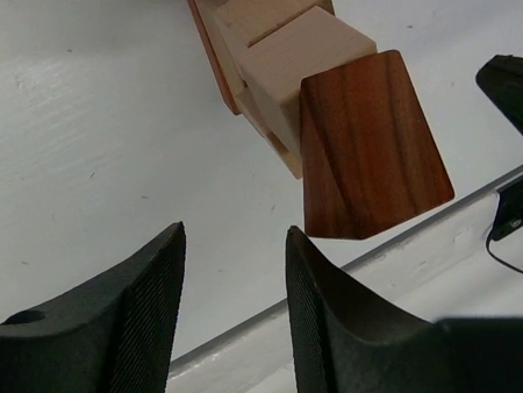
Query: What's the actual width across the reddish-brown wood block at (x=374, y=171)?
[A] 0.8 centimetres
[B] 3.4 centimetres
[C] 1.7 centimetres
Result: [B] 3.4 centimetres
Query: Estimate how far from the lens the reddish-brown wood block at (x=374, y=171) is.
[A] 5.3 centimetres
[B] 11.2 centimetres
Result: [B] 11.2 centimetres
